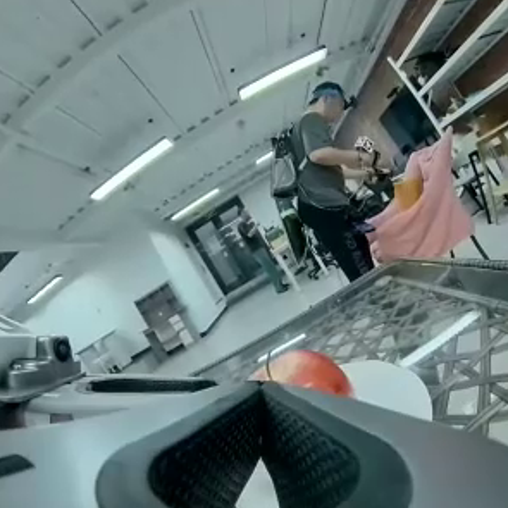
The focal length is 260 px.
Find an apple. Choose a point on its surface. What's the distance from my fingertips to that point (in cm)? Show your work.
Where the fingertips would meet: pixel (244, 376), depth ~ 10.7 cm
Apple: pixel (305, 369), depth ~ 14.8 cm
Ahead = object depth - fingertip depth = 14.8 - 10.7 = 4.1 cm
Right of the fingertips ~ 3.4 cm
Down from the fingertips ~ 1.6 cm
Total distance = sqrt(ahead**2 + right**2 + down**2) = sqrt(4.1**2 + 3.4**2 + 1.6**2) = 5.6 cm
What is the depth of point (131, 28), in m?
1.471
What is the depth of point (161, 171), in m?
3.942
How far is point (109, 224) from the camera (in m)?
4.469
